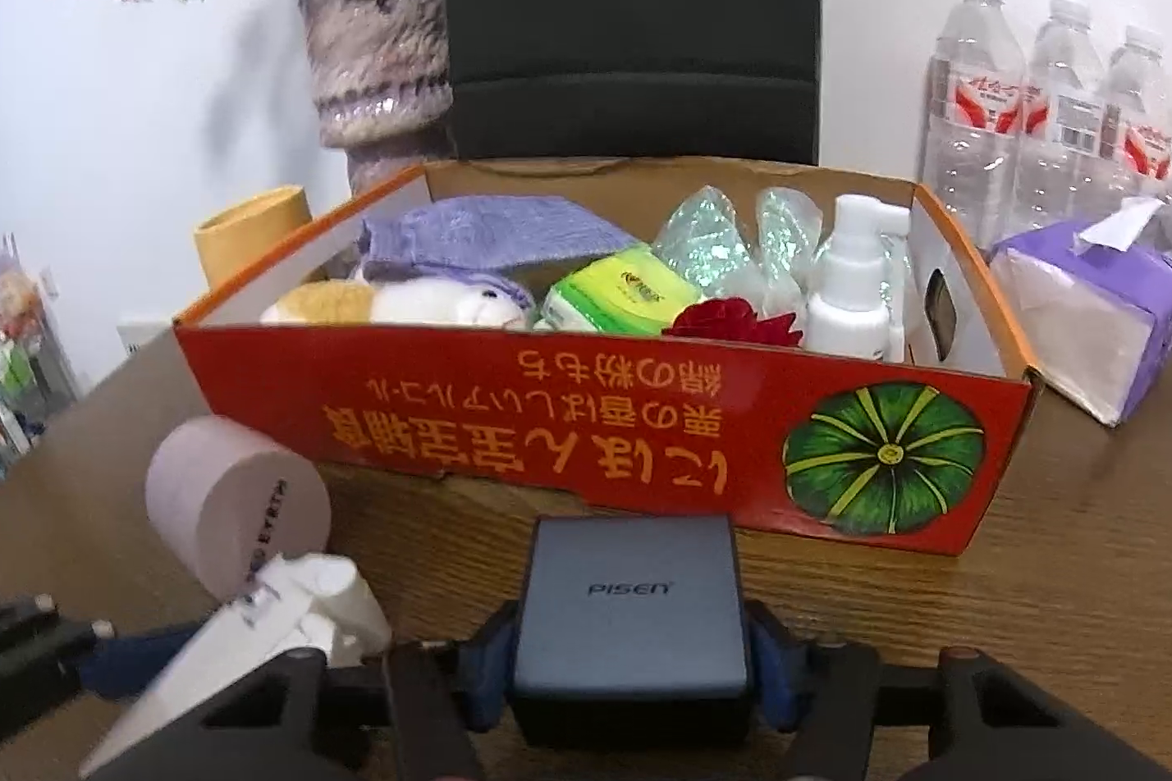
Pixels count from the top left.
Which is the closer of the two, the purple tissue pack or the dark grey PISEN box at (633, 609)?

The dark grey PISEN box

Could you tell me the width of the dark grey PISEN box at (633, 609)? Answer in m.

0.046 m

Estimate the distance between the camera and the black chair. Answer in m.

0.298 m

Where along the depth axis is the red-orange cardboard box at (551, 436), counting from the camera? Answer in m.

0.189 m

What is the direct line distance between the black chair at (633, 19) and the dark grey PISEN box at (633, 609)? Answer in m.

0.350 m

